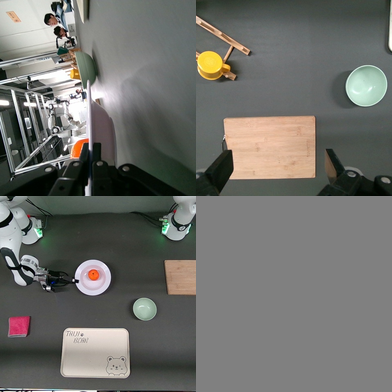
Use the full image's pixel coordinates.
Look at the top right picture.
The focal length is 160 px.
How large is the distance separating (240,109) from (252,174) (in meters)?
0.25

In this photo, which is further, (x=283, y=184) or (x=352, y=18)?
(x=283, y=184)

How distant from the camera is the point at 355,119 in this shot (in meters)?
0.59

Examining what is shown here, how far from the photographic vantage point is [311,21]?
548 mm

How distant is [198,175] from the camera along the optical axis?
10.4cm

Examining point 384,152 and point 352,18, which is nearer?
point 352,18

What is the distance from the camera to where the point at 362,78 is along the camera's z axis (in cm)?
56.4

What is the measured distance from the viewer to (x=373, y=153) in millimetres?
608

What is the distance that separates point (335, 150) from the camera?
1.978 ft

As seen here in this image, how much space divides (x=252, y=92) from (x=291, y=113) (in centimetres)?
16.1

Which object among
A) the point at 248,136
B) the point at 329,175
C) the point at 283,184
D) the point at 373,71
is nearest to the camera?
the point at 329,175

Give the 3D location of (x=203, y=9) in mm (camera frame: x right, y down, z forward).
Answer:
(-311, -304, 532)

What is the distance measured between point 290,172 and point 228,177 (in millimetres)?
510

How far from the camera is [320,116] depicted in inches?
23.08

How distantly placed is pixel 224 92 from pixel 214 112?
8.5 cm

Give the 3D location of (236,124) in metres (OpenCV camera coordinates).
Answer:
(-0.209, 0.096, 0.569)

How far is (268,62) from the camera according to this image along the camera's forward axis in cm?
55.9
